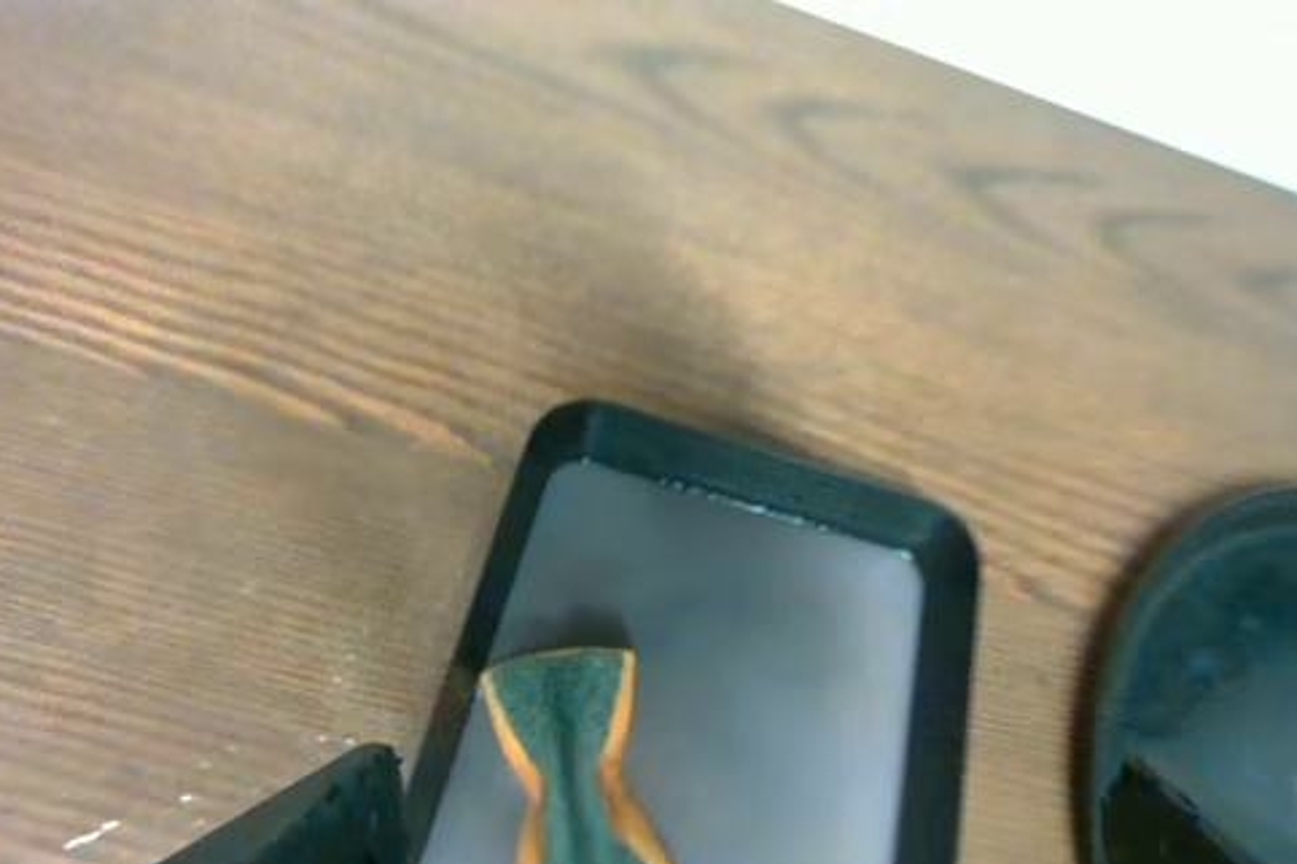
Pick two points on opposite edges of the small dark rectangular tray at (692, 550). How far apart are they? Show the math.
Real size ≈ 19.0 cm
Edges: (449, 680), (964, 722)
Size in the image = √((964 - 449)² + (722 - 680)²) = 517 px
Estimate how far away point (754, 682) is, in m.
0.349
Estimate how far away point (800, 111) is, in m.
0.486
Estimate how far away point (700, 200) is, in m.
0.442
